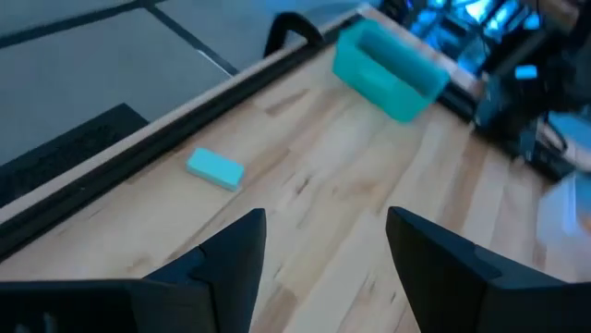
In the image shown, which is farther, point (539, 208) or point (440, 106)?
point (440, 106)

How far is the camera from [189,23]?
1.861 meters

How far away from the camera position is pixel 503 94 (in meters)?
0.583

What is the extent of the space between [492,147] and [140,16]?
1.979 meters

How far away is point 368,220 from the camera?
0.386 metres

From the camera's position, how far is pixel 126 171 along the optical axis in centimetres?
31.8

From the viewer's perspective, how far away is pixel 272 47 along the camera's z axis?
558mm

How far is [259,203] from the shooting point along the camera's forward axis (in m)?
0.354

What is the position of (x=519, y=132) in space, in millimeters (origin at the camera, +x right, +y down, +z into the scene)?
(409, -69, 549)

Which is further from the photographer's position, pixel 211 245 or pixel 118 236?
pixel 118 236

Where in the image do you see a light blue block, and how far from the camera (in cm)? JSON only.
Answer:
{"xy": [215, 168], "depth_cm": 34.5}

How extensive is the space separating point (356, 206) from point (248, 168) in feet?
0.486

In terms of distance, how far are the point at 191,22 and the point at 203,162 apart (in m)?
1.867

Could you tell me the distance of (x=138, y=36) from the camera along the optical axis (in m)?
1.672

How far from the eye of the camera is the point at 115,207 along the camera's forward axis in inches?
11.89

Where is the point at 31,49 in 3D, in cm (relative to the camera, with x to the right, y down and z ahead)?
(-126.7, -57.1, 140.9)

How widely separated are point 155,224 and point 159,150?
0.087 m

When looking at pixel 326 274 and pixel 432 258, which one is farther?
pixel 326 274
